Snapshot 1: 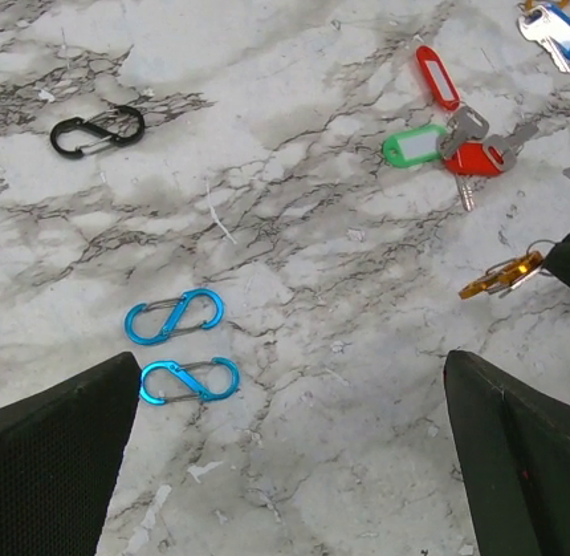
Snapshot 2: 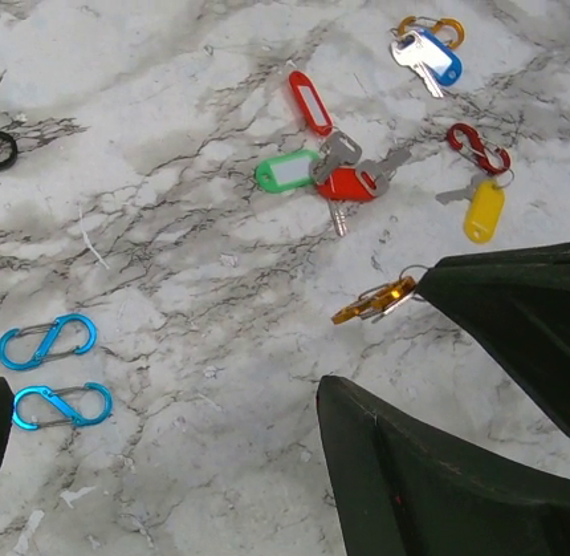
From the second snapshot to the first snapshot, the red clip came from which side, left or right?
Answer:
Left
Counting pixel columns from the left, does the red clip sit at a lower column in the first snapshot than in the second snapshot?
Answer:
No
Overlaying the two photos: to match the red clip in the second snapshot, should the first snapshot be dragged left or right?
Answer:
Left
